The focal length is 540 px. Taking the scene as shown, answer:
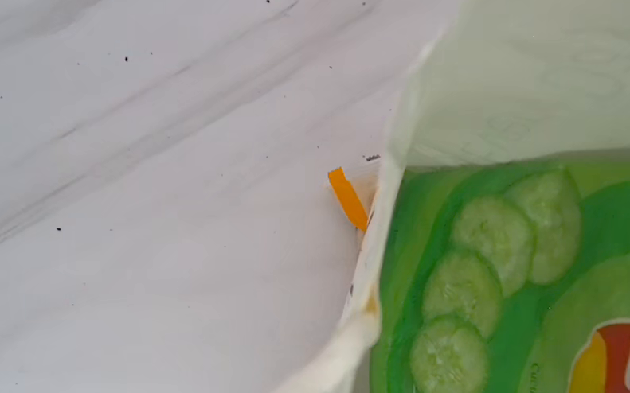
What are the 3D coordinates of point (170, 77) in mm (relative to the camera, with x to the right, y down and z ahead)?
(-104, -76, 401)

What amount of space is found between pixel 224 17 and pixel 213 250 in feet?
0.55

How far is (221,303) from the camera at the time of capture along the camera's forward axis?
34.6 centimetres

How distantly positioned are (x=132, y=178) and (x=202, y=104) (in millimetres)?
70

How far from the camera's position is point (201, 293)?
34.8cm

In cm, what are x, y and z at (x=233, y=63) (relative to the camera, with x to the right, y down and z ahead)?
(-5.9, -8.7, 40.6)

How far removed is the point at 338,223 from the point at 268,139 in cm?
7.6

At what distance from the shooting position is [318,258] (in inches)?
14.09

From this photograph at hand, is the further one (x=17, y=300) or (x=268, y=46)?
(x=268, y=46)

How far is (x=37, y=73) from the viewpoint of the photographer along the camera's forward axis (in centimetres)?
40.0

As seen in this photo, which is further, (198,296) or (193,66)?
(193,66)

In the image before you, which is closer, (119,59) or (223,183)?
(223,183)

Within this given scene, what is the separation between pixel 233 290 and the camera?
349 mm

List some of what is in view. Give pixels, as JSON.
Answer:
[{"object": "small orange pack", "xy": [347, 199]}]

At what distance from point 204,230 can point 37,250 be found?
0.11 m

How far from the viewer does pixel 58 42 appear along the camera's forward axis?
40.9cm

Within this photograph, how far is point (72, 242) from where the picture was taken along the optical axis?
0.36 meters

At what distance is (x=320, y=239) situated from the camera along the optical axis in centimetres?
36.2
